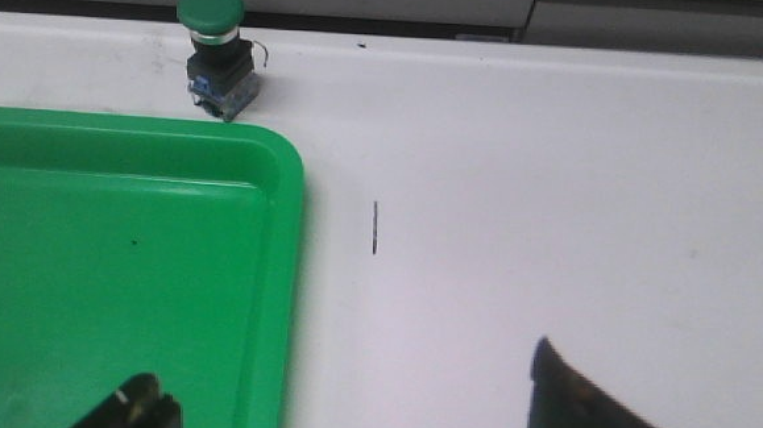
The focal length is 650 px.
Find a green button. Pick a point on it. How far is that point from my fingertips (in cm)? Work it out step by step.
Where the fingertips would meet: pixel (354, 416), depth ≈ 11.7 cm
Green button: pixel (207, 9), depth ≈ 36.7 cm
Forward = object depth − fingertip depth = 36.7 − 11.7 = 25.0 cm
Right of the fingertips ≈ -7.6 cm
Down from the fingertips ≈ -16.1 cm
Total distance = √(forward² + right² + down²) = √(25.0² + (-7.6)² + (-16.1)²) = 30.7 cm
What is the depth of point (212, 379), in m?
0.32
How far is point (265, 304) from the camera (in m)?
0.32
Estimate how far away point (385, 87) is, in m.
0.45
